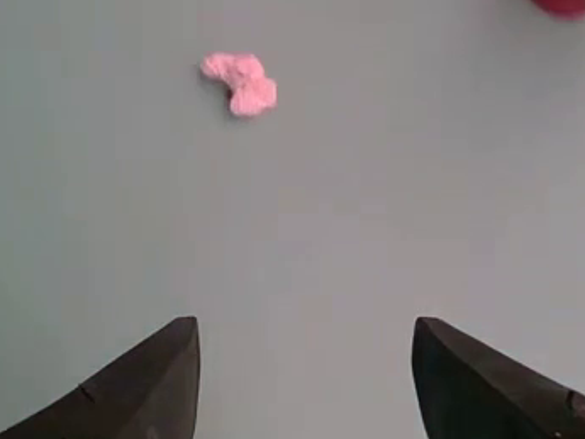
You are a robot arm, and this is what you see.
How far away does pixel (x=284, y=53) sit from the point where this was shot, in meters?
It's 0.266 m away.
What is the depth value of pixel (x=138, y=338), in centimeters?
Maybe 21.7 cm.
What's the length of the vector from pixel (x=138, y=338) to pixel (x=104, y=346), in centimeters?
Best guess: 1.4 cm.
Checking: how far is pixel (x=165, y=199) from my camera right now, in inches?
Depth: 9.2 in.
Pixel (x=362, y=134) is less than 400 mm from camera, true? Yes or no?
yes
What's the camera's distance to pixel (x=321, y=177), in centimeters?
Roughly 25.6 cm.
